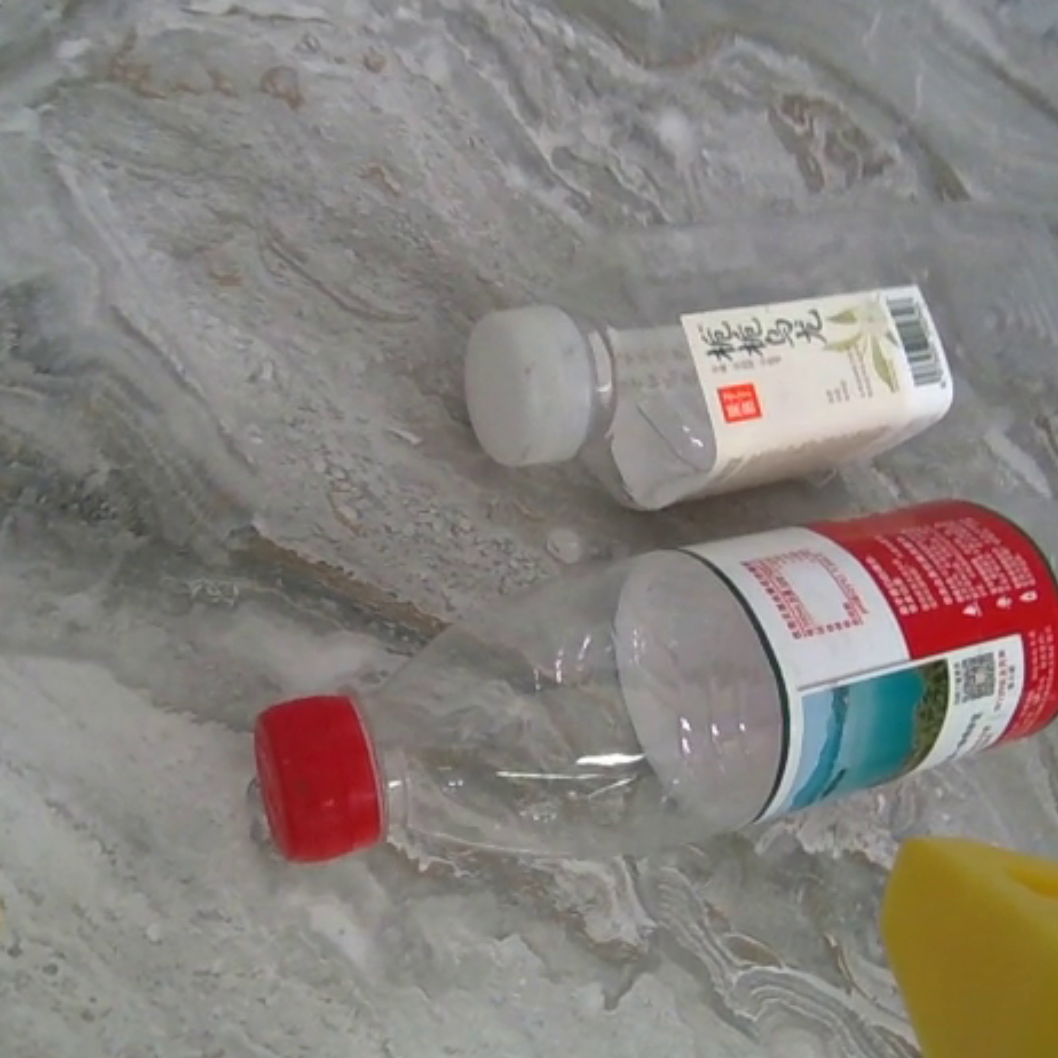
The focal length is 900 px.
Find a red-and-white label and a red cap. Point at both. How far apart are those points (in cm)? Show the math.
Red-and-white label: at (919, 624), depth ~ 19.9 cm
Red cap: at (312, 745), depth ~ 17.2 cm
Difference across the image ~ 13.3 cm
Depth difference = 19.9 - 17.2 = 2.7 cm
Distance = sqrt(difference across the image**2 + depth difference**2) = sqrt(13.3**2 + 2.7**2) = 13.6 cm
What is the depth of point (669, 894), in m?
0.225
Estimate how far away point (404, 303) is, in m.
0.263
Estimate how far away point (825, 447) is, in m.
0.241
